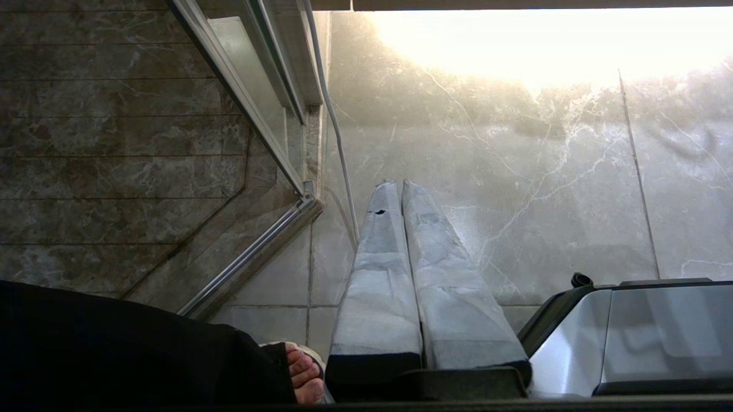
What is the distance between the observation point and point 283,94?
48.2 cm

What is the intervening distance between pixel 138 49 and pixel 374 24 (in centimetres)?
41.6

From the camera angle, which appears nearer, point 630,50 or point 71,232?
point 71,232

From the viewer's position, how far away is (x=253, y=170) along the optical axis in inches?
23.46

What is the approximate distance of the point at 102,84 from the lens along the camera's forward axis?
63.1 centimetres

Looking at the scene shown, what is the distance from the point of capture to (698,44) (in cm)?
68.7

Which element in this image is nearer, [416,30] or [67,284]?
[67,284]

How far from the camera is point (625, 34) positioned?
67.5 centimetres

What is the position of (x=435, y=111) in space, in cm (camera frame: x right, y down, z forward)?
(12.1, -16.5, 62.8)

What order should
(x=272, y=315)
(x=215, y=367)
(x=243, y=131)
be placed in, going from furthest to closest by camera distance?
(x=243, y=131) → (x=272, y=315) → (x=215, y=367)

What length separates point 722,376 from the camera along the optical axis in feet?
1.036

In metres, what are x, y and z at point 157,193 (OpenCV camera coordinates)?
(-0.321, -0.025, 0.576)

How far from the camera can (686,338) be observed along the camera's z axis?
1.066 feet

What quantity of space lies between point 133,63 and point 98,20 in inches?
4.58

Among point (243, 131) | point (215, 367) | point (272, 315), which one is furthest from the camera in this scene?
point (243, 131)

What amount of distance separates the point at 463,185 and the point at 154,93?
0.538 metres

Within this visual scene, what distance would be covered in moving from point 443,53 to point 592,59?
272 millimetres

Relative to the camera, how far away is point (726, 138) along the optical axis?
24.65 inches

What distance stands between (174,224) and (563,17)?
0.728 m

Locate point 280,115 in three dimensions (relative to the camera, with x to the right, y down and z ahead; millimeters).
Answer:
(-111, -125, 497)

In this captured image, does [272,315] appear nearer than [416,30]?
Yes

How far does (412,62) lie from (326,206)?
0.298 m

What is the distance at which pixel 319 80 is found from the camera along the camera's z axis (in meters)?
0.535
